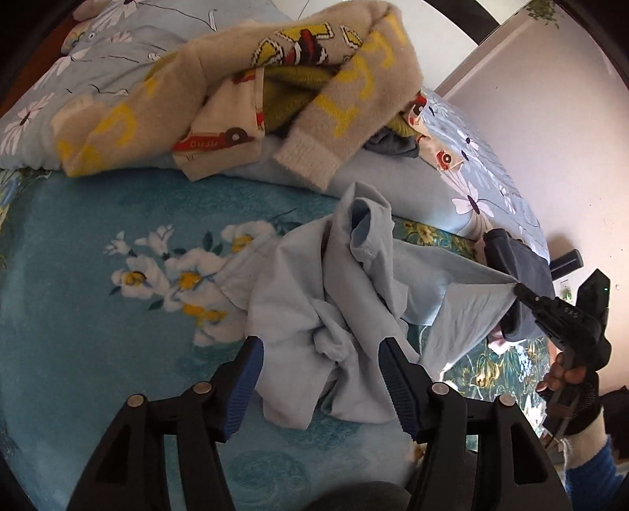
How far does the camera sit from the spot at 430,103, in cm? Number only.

75.4

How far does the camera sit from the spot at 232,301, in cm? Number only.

23.5

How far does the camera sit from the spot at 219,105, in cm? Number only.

20.9

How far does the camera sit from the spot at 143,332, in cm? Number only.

19.1

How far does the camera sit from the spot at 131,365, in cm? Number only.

17.4

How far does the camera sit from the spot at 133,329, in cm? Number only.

18.7

